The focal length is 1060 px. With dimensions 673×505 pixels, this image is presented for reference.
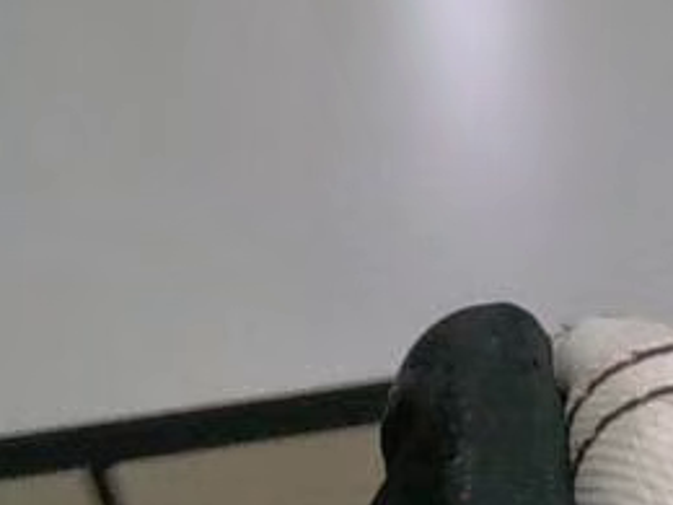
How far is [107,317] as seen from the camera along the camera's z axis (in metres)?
0.29

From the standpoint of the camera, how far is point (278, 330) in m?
0.27

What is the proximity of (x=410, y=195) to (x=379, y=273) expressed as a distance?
4.1cm

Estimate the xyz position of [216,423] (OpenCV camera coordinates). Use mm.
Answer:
(-28, 41, 254)

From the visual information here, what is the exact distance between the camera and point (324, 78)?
40.2cm

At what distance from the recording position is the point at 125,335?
0.918 ft

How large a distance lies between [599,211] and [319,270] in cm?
8.2

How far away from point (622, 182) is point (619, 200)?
11mm

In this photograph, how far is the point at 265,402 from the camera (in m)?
0.25

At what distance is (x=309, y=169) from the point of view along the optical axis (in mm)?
343

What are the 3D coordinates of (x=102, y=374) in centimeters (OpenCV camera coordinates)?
(-5.7, 3.0, 26.9)

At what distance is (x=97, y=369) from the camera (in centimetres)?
27.1

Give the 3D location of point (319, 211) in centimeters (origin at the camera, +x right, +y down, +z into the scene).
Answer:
(-0.4, -1.2, 32.0)

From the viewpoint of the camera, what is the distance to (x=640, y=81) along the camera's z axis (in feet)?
1.21

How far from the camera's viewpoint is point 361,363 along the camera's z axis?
0.835ft
